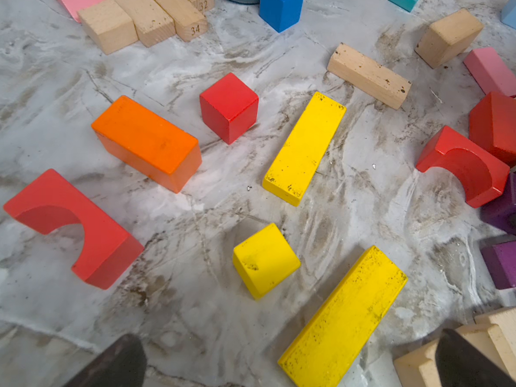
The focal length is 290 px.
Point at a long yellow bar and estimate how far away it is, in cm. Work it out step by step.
Position in the image: (320, 356)
Endpoints: (297, 386), (391, 261)
Apparent span = √((391 - 297)² + (386 - 261)²) = 156 px
Real span ≈ 8.6 cm
Depth = focal length · real span / apparent span = 290 · 8.6 / 156 = 16.0 cm
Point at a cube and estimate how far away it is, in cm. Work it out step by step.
Position in the image: (227, 101)
Endpoints: (209, 127), (248, 87)
Apparent span = √((248 - 209)² + (127 - 87)²) = 56 px
Real span ≈ 3.9 cm
Depth = focal length · real span / apparent span = 290 · 3.9 / 56 = 20.2 cm
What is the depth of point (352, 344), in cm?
16.2
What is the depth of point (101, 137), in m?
0.176
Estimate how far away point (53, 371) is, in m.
0.145
